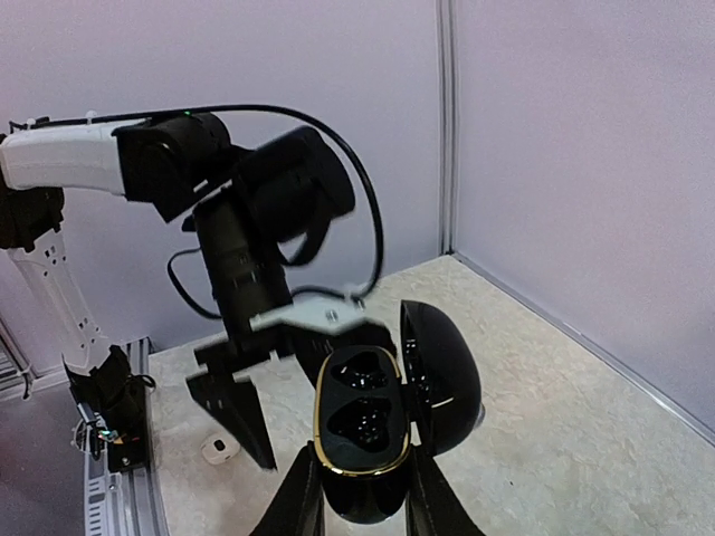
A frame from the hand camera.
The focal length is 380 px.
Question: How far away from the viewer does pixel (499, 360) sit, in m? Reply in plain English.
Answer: Measured from the camera, pixel (499, 360) is 0.588 metres away.

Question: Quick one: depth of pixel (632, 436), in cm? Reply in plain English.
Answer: In camera coordinates, pixel (632, 436) has a depth of 41.3 centimetres.

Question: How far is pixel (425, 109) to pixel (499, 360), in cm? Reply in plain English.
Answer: Taking depth into account, pixel (425, 109) and pixel (499, 360) are 52.9 centimetres apart.

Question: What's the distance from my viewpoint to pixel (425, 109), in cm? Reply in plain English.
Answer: The estimated depth of pixel (425, 109) from the camera is 76.4 centimetres.

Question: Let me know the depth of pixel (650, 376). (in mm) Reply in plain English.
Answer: Relative to the camera, pixel (650, 376) sits at a depth of 494 millimetres.

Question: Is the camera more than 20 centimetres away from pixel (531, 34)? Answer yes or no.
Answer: Yes.

